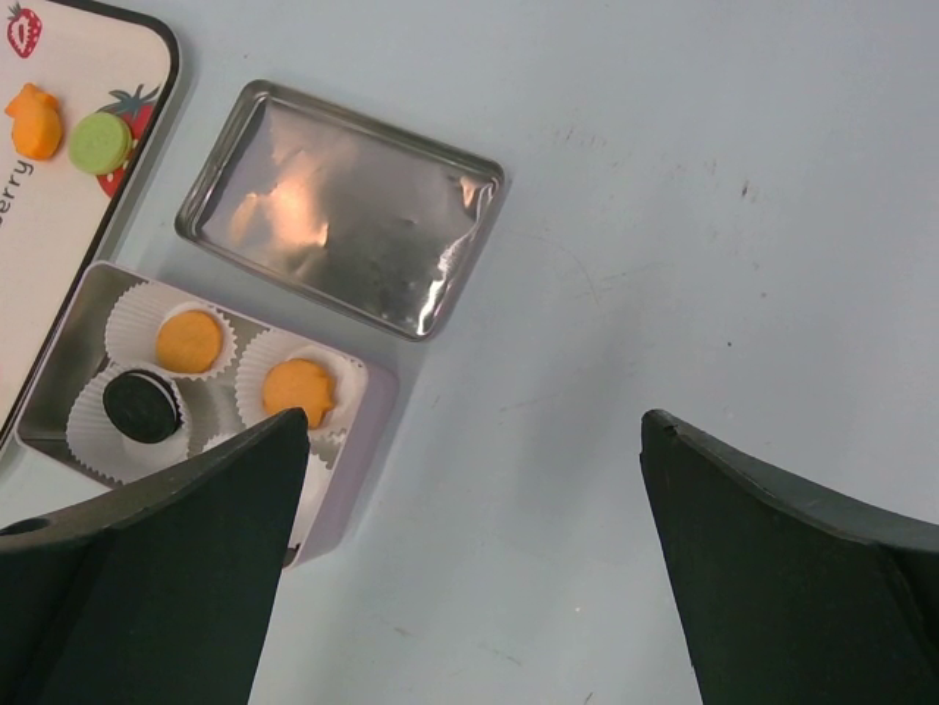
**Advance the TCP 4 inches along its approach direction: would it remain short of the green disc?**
yes

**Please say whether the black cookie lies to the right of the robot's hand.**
no

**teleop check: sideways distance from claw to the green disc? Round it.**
10 inches to the left

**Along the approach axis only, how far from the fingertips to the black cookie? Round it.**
4 inches

